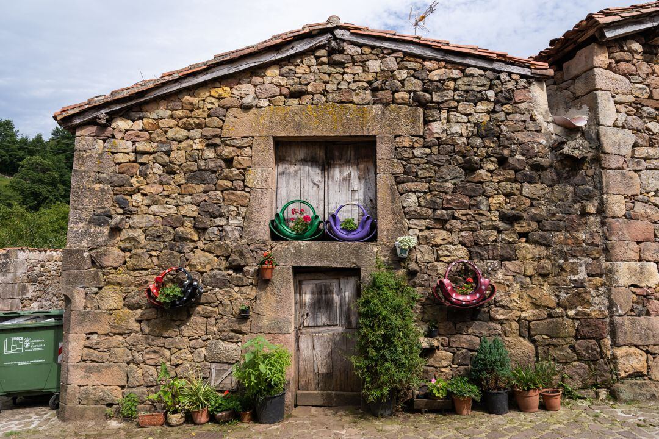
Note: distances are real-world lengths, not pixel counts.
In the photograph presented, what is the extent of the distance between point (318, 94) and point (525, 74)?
2795 mm

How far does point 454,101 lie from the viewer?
556cm

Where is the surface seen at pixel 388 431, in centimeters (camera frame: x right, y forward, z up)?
(65, 457, -236)

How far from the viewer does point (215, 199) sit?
5.54 m

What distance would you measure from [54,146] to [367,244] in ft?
108

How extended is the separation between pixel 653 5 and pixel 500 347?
508 centimetres

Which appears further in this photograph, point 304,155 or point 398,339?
point 304,155

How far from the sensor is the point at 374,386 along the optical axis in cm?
492

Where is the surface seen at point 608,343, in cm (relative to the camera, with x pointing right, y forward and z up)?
(352, 520, -157)

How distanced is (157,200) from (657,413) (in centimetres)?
668

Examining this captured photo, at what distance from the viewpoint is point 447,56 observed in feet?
18.3

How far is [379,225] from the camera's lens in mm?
5461

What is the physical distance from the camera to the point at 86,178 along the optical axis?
556cm

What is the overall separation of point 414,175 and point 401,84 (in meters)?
1.27

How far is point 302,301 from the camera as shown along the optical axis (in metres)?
5.70

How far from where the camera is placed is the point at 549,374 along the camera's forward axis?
513 cm

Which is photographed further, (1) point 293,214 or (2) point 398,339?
(1) point 293,214

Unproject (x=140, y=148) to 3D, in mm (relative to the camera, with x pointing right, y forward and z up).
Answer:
(-2592, 5633, 973)

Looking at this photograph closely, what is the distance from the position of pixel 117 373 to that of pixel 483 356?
182 inches

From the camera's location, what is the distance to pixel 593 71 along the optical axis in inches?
218
